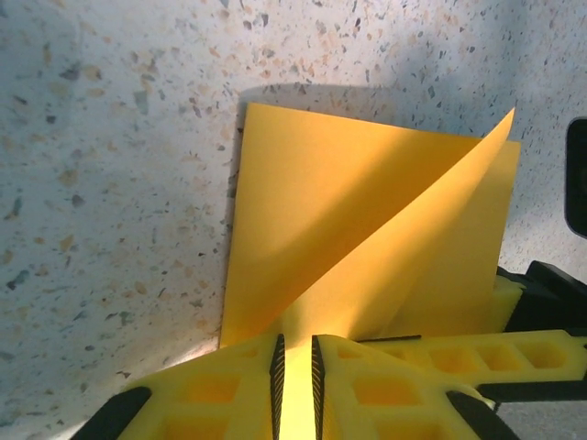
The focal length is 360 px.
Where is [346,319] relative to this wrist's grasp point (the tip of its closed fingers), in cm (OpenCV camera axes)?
(1.5, -0.4, 1.5)

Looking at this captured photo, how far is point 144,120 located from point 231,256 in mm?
39

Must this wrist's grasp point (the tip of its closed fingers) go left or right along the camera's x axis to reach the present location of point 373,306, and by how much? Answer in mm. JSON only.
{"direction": "right", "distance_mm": 24}

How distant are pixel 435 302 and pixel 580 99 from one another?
0.684ft

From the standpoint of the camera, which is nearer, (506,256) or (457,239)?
(457,239)

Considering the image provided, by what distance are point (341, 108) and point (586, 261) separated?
475mm

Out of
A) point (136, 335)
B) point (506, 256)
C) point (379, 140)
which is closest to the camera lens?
point (136, 335)

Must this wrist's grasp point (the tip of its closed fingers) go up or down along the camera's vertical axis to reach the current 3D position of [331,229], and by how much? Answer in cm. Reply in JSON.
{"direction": "up", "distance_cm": 3.1}

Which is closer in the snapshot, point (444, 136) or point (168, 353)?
point (168, 353)

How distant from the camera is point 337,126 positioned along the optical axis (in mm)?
98

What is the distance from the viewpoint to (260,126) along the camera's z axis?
0.09 meters

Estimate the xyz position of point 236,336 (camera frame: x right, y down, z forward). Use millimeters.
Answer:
(-16, 33, 100)

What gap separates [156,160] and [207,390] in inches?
1.87

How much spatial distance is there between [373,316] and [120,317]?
7.4 centimetres

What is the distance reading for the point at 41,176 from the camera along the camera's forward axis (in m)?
0.06

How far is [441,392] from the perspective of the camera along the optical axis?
0.06 meters

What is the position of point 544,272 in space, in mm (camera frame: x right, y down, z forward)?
(100, 21, 141)

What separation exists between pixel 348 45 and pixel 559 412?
0.10 meters

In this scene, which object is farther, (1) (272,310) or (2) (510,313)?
(2) (510,313)

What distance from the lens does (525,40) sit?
16.1 cm

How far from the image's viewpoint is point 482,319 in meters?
0.12

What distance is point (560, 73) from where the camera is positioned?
7.83 inches

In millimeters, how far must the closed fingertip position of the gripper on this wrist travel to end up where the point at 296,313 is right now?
10

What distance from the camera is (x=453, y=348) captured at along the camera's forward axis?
0.327 feet

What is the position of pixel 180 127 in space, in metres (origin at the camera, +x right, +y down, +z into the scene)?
(-0.024, -0.019, 0.075)

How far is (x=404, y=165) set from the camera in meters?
0.11

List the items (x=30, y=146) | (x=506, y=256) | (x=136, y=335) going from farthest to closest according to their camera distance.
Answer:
1. (x=506, y=256)
2. (x=136, y=335)
3. (x=30, y=146)
